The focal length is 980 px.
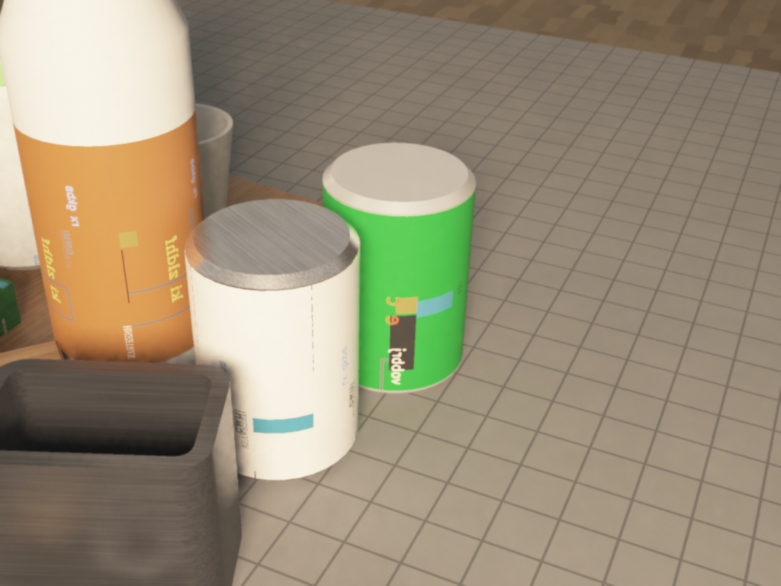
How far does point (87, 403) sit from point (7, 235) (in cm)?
22.9

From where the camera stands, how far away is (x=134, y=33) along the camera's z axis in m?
0.38

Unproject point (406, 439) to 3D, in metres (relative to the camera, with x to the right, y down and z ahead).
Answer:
(0.008, 0.071, 0.473)

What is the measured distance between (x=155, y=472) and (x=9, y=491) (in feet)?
0.17

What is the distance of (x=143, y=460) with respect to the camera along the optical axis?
0.34m

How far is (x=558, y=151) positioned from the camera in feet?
2.50

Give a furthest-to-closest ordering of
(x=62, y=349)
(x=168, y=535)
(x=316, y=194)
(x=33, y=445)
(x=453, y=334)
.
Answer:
(x=316, y=194)
(x=453, y=334)
(x=62, y=349)
(x=33, y=445)
(x=168, y=535)

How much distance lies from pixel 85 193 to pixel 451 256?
0.17m

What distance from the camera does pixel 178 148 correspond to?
41.2cm

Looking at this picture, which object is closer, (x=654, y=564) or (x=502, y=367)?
(x=654, y=564)

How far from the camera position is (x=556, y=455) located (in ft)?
1.53

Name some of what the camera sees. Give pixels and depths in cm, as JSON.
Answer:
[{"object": "can", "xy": [280, 330], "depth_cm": 39.7}]

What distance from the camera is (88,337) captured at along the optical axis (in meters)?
0.44

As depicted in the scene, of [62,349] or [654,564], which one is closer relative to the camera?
[654,564]

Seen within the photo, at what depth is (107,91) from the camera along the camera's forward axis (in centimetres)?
37.9

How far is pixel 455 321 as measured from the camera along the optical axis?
19.38 inches

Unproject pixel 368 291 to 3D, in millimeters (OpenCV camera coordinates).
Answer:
(-10, -1, 467)

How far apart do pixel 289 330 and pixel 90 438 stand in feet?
0.30
